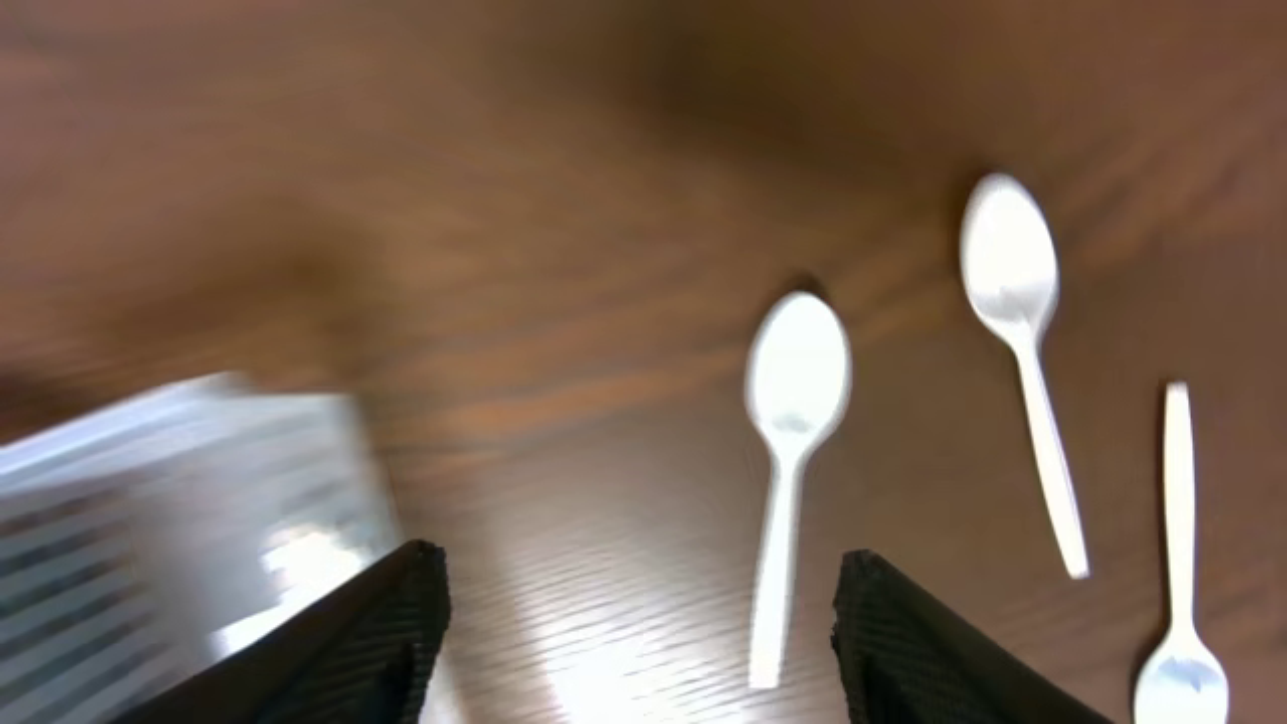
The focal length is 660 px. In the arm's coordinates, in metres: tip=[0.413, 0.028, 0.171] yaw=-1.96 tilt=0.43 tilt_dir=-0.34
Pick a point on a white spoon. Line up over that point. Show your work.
White spoon: at (797, 365)
Spot straight below the gripper: (649, 441)
Gap right in the picture ~ 0.062 m
Gap up in the picture ~ 0.033 m
Picture right, in the arm's axes = (cos(yaw), sin(yaw)) = (cos(-1.96), sin(-1.96)) = (-0.379, -0.925)
Picture up, in the arm's axes = (-sin(yaw), cos(yaw)) = (0.925, -0.379)
Move = gap right * picture right + gap up * picture up = 0.062 * (-0.379, -0.925) + 0.033 * (0.925, -0.379) = (0.007, -0.070) m
Goal = tip + move = (0.413, 0.028) + (0.007, -0.070) = (0.420, -0.042) m
Distance to move = sqrt(0.007**2 + (-0.070)**2) = 0.070 m
Lined up before moving (within 0.02 m)? 0.070 >= 0.02, so no
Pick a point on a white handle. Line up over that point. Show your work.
White handle: at (1048, 449)
Spot straight below the gripper: (649, 441)
Gap right in the picture ~ 0.168 m
Gap up in the picture ~ -0.002 m
Picture right, in the arm's axes = (cos(yaw), sin(yaw)) = (cos(-1.96), sin(-1.96)) = (-0.379, -0.925)
Picture up, in the arm's axes = (-sin(yaw), cos(yaw)) = (0.925, -0.379)
Move = gap right * picture right + gap up * picture up = 0.168 * (-0.379, -0.925) + (-0.002) * (0.925, -0.379) = (-0.066, -0.155) m
Goal = tip + move = (0.413, 0.028) + (-0.066, -0.155) = (0.347, -0.127) m
Distance to move = sqrt((-0.066)**2 + (-0.155)**2) = 0.168 m
Lined up before moving (within 0.02 m)? 0.168 >= 0.02, so no
